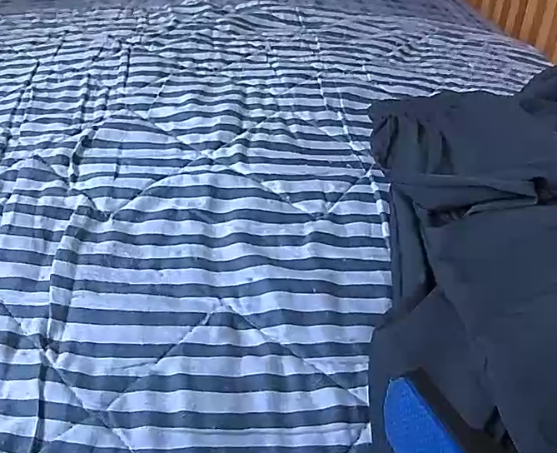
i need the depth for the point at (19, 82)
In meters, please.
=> 0.478
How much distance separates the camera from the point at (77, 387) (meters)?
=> 0.239
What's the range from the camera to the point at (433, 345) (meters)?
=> 0.249
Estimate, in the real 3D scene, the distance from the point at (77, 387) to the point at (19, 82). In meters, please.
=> 0.376
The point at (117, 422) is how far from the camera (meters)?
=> 0.229
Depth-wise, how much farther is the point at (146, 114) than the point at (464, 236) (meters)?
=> 0.122
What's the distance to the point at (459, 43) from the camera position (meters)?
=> 0.707
